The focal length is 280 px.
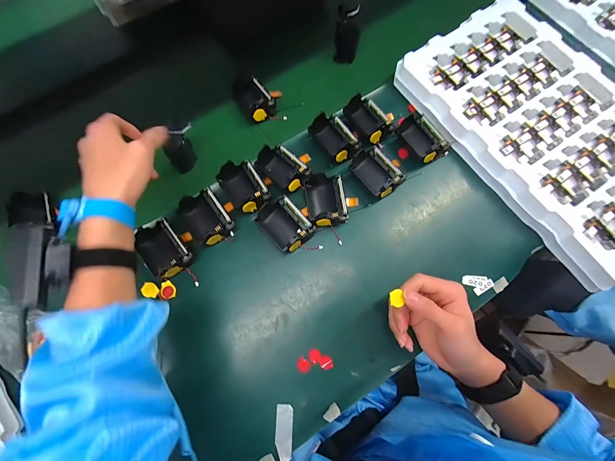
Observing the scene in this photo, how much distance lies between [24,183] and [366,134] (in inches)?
26.64

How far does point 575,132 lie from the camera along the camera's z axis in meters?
0.40

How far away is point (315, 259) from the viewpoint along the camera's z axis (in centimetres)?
39.4

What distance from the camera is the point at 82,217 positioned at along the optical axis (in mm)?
255

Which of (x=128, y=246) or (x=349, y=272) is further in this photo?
(x=349, y=272)

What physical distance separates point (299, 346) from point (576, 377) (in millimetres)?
832

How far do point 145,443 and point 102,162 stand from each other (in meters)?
0.26

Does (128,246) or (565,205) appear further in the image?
(565,205)

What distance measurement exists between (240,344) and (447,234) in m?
0.33

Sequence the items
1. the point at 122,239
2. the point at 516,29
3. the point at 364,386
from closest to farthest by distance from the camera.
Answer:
1. the point at 122,239
2. the point at 364,386
3. the point at 516,29

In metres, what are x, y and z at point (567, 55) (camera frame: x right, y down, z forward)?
(0.406, -0.273, 0.433)

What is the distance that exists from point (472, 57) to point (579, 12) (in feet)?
0.77

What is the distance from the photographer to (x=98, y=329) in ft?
0.74

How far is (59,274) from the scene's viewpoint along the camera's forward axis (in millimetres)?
232

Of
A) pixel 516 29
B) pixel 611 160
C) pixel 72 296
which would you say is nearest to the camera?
pixel 72 296

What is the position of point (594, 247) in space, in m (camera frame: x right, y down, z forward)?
(0.369, 0.022, 0.358)

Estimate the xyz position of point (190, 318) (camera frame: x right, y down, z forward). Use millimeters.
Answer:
(-159, 121, 380)

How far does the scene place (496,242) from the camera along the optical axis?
1.320 ft

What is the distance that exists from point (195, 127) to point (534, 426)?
60.4cm

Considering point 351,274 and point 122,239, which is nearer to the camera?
point 122,239

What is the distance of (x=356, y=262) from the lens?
39.2 centimetres

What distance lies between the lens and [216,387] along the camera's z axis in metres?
0.36

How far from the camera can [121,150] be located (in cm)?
28.1
